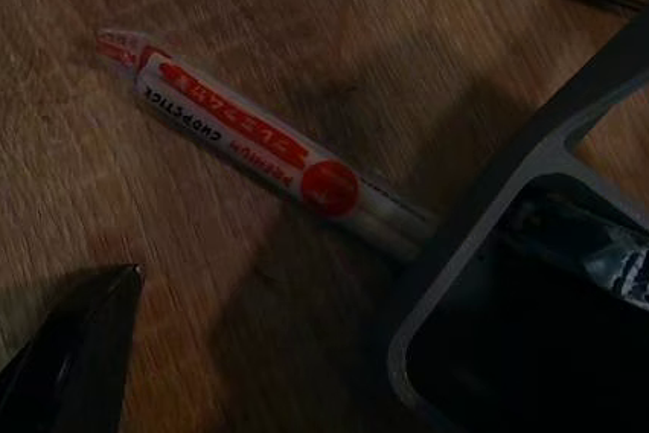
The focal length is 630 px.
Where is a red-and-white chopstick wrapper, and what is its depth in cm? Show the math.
Location: (256, 142)
Endpoints: (243, 168), (274, 118)
Apparent span = √((274 - 243)² + (168 - 118)²) = 59 px
True span ≈ 1.1 cm
Depth = focal length · true span / apparent span = 630 · 1.1 / 59 = 11.7 cm
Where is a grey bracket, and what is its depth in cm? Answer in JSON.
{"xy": [584, 230], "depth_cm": 8.3}
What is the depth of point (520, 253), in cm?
9.5
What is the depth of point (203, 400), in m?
0.109
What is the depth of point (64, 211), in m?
0.118
